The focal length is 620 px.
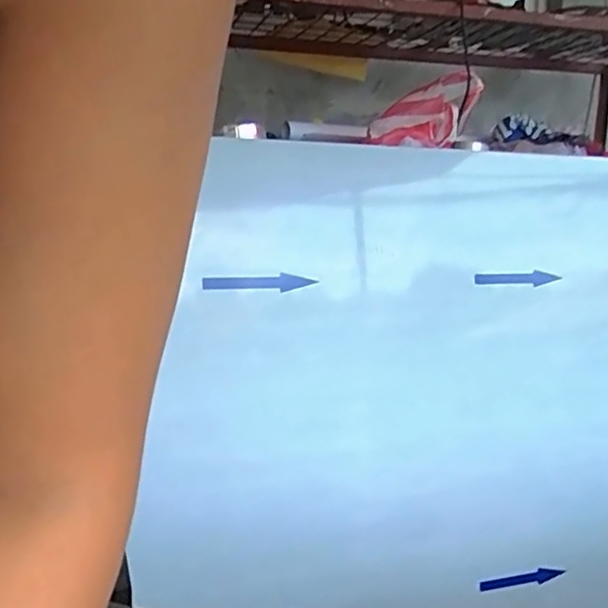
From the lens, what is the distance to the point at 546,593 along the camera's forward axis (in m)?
1.789

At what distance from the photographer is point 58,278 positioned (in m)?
0.202

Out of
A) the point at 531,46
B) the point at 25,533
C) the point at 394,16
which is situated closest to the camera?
the point at 25,533

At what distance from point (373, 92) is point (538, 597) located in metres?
1.535

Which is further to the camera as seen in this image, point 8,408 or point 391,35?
point 391,35

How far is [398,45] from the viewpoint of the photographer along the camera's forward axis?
1555 mm

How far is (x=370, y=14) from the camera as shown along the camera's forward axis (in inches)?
51.69

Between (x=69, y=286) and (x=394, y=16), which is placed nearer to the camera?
(x=69, y=286)

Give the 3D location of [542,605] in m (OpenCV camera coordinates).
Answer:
(0.692, 0.877, 1.789)

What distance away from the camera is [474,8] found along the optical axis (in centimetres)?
136.3

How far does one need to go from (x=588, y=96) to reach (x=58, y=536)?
6.325 ft

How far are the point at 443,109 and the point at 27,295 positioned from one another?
1204mm

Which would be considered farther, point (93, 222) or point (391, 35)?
point (391, 35)

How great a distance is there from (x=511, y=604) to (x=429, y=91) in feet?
5.017

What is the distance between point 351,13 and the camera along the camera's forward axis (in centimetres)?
130.8

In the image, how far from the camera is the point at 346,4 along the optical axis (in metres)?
1.324

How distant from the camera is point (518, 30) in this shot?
1.504 m

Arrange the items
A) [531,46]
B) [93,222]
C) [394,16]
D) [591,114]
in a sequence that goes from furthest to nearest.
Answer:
[591,114]
[531,46]
[394,16]
[93,222]

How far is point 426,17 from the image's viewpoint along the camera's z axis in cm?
133.9

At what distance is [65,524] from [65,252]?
0.340 feet

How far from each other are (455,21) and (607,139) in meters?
0.676

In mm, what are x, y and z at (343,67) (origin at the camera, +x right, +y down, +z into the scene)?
(103, -622, 1618)

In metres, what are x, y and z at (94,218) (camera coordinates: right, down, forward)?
(-0.069, -0.028, 0.202)
